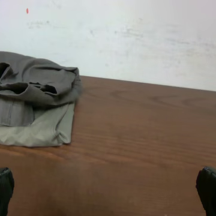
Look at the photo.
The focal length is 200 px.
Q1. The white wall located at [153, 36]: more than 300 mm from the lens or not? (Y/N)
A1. Y

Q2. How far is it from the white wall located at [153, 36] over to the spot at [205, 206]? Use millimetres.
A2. around 541 mm

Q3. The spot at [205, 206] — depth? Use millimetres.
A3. around 89 mm

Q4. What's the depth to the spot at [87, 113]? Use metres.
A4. around 0.44 m

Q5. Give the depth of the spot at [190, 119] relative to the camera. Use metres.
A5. around 0.47 m

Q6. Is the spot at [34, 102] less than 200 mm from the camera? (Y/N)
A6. N

